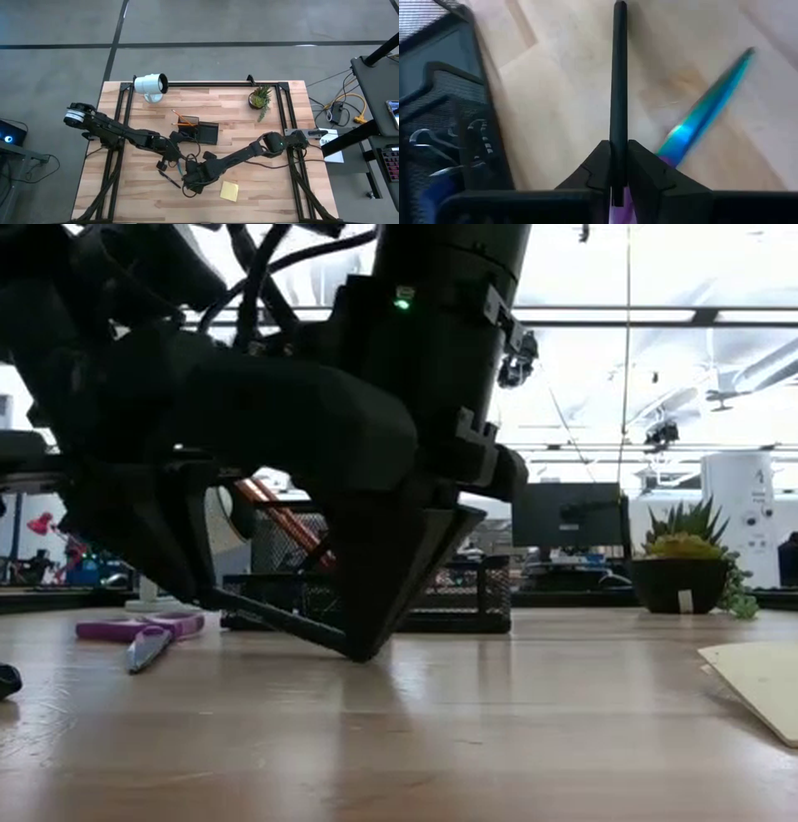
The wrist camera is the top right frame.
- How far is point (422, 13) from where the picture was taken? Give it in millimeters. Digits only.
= 207
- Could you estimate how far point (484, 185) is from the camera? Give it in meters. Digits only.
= 0.124
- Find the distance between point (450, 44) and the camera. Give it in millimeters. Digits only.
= 188
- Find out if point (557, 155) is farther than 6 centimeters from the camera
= yep
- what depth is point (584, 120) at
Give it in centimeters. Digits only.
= 14.4
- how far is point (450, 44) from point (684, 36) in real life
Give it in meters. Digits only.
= 0.206
